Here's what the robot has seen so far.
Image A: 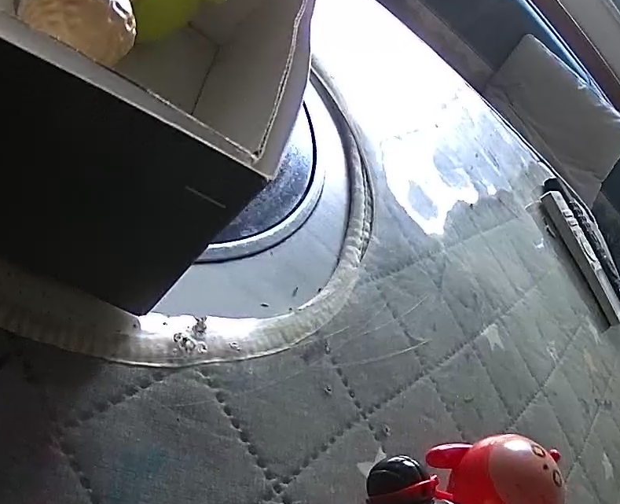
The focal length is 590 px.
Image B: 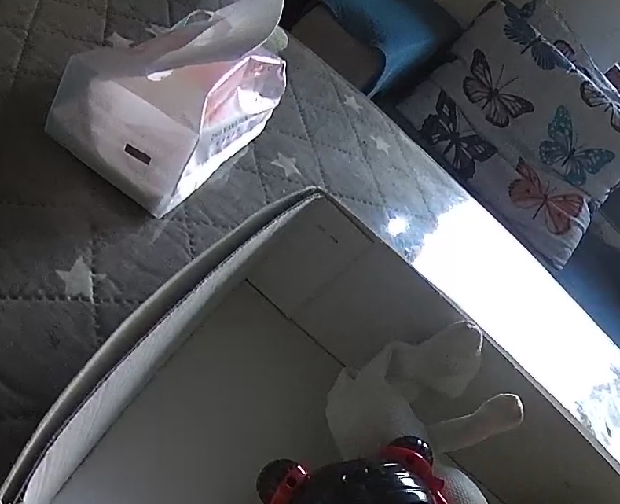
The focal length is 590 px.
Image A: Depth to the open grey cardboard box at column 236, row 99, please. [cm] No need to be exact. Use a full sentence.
The estimated depth of the open grey cardboard box at column 236, row 99 from the camera is 21 centimeters.

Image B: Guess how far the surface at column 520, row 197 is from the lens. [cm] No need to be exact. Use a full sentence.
The surface at column 520, row 197 has a depth from the camera of 144 centimeters.

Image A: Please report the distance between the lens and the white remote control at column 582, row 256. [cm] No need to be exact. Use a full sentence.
The white remote control at column 582, row 256 appears at a camera distance of 56 centimeters.

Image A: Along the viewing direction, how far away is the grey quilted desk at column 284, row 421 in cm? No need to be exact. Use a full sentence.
The depth at the grey quilted desk at column 284, row 421 is 20 centimeters.

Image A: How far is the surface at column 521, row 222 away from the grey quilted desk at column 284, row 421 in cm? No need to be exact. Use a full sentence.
From the surface at column 521, row 222 to the grey quilted desk at column 284, row 421 it is 37 centimeters.

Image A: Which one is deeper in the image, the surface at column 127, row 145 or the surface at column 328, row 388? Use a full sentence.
Of the surface at column 328, row 388 and the surface at column 127, row 145, the camera is farther from the surface at column 328, row 388.

